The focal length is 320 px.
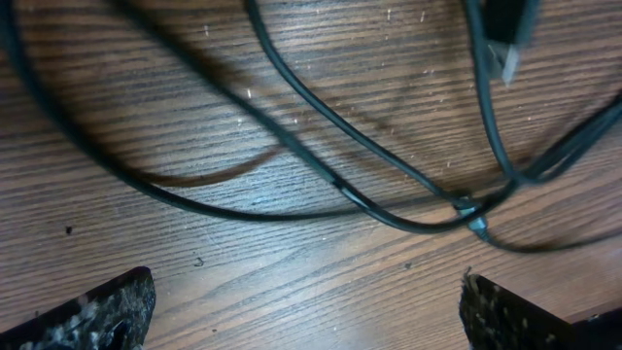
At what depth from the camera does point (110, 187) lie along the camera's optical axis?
0.367ft

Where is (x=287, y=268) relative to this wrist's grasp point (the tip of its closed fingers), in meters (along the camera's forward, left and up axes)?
(0.064, 0.011, -0.013)

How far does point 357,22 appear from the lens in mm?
103

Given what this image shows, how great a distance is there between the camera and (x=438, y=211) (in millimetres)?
166

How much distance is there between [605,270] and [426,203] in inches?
8.90

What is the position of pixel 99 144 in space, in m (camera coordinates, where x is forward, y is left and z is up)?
(0.103, 0.070, 0.010)

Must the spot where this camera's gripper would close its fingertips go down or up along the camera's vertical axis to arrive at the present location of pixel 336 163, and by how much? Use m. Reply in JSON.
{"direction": "up", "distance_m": 0.039}

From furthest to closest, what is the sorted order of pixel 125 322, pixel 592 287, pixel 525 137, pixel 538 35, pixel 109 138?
pixel 592 287
pixel 525 137
pixel 538 35
pixel 109 138
pixel 125 322

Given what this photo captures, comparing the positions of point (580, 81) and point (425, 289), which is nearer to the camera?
point (580, 81)

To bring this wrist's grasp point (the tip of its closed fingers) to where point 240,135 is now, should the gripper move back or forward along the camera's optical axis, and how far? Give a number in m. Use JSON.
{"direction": "forward", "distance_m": 0.019}

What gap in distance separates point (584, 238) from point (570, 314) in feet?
0.405

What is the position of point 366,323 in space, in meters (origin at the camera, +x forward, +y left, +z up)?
(0.209, -0.037, -0.098)

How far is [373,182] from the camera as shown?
14.3cm

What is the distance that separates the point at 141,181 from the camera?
0.114m

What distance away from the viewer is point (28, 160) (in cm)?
10.0

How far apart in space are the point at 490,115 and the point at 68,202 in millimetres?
171

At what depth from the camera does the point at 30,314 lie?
0.134 m

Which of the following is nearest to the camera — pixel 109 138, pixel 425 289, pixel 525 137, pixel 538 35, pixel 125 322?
pixel 125 322

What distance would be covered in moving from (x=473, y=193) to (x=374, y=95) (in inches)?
3.42

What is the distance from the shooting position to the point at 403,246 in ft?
0.571

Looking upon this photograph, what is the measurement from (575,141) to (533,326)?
143mm

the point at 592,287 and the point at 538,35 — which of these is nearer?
the point at 538,35

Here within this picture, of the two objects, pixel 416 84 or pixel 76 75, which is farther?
pixel 416 84

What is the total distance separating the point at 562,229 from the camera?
210 millimetres

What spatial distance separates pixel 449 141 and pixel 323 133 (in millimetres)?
60

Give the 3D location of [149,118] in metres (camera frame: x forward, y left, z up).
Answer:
(0.103, 0.053, 0.019)

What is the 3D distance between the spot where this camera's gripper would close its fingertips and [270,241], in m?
0.054
